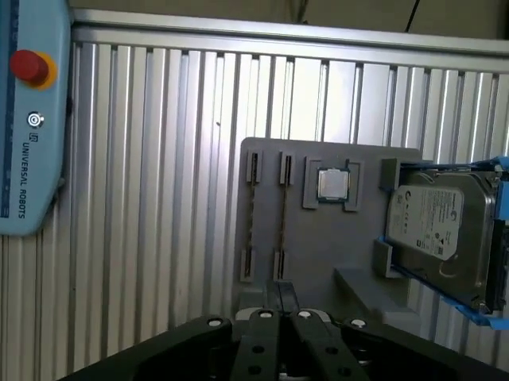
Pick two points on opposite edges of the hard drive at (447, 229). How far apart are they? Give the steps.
Actual size ~ 10.3 cm
Opposite edges: (444, 294), (451, 167)
Size in pixels = sqrt((451 - 444)**2 + (294 - 167)**2) = 127 px
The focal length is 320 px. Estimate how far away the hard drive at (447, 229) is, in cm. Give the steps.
Distance = focal length * actual size / size in pixels = 320 * 10.3 / 127 = 26.0 cm
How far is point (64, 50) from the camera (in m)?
0.313
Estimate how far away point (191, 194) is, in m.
0.363
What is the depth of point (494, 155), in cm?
36.3
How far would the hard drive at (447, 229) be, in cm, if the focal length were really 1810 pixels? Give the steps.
Distance = focal length * actual size / size in pixels = 1810 * 10.3 / 127 = 146.8 cm
